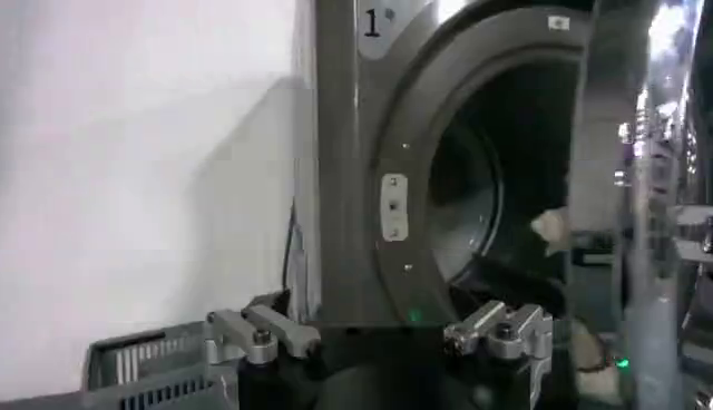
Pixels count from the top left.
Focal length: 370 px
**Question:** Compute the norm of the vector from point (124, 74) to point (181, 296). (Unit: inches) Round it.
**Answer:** approximately 26 inches

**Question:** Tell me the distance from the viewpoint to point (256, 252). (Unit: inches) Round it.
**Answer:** approximately 45 inches

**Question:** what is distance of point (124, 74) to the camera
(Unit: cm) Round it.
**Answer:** approximately 104 centimeters

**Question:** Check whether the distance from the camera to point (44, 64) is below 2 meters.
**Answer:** yes

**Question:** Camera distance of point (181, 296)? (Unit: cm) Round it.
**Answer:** approximately 111 centimeters

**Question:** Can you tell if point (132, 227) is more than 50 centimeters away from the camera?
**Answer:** yes

